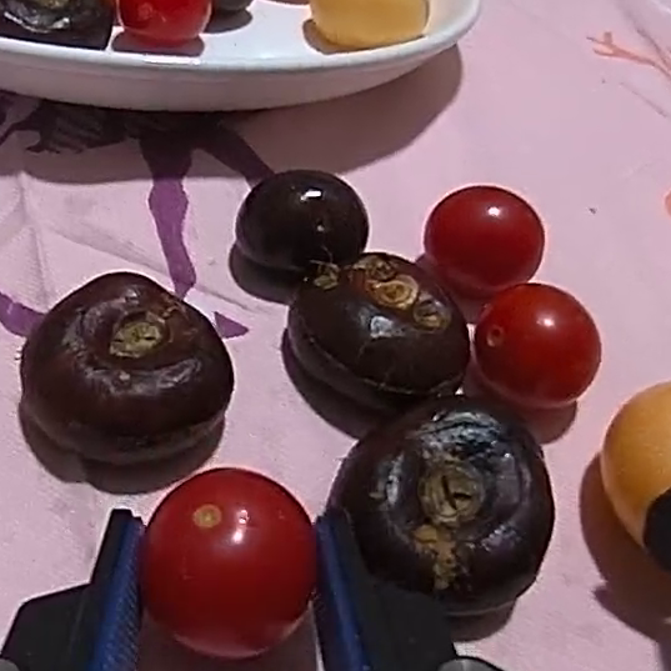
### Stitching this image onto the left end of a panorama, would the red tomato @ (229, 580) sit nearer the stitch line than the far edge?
no

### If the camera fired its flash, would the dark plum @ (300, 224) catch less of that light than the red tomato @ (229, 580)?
yes

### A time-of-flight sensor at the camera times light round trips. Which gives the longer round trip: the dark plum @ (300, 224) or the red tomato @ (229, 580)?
the dark plum

